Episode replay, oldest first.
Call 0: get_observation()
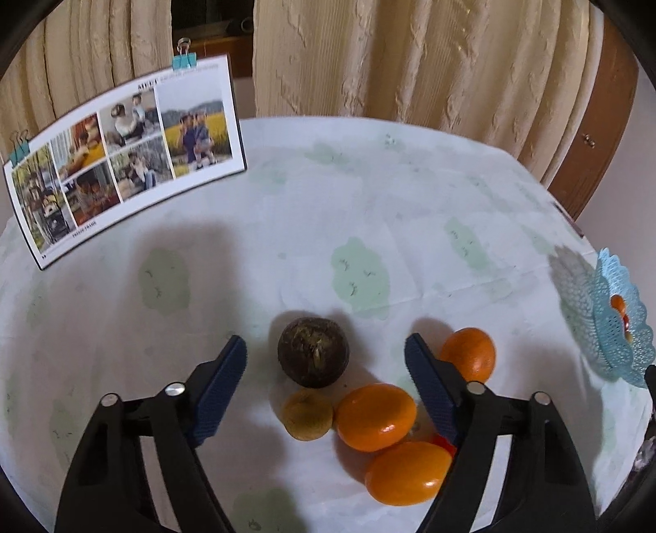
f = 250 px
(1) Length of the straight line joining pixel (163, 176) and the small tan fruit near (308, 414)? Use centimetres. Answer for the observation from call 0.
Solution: Roughly 26 cm in a straight line.
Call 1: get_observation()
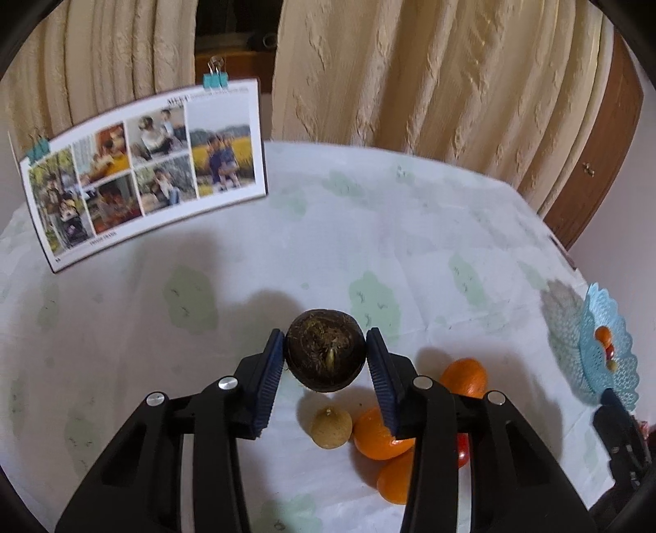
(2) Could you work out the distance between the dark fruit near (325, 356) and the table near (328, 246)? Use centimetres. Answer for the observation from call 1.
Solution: Best guess: 16 cm.
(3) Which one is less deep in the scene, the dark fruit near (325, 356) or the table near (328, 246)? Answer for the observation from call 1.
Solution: Looks like the dark fruit.
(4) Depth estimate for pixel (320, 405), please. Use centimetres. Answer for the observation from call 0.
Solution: Looks like 11 cm.
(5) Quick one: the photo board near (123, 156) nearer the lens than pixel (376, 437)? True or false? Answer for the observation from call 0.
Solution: false
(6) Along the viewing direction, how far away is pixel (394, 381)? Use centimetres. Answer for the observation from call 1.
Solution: Depth: 8 cm.
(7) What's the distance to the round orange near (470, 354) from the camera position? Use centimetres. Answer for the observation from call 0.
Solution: It's about 12 cm away.
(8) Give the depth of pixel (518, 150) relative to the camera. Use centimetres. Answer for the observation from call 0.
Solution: The camera is 63 cm from pixel (518, 150).
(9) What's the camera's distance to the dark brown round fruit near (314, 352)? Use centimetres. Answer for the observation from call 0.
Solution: About 13 cm.
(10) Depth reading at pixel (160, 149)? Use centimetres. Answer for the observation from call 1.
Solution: Its depth is about 19 cm.
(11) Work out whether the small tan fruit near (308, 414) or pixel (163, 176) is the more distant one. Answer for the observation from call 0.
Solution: Pixel (163, 176) is deeper.
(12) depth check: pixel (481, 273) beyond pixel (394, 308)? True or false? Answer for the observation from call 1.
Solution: true
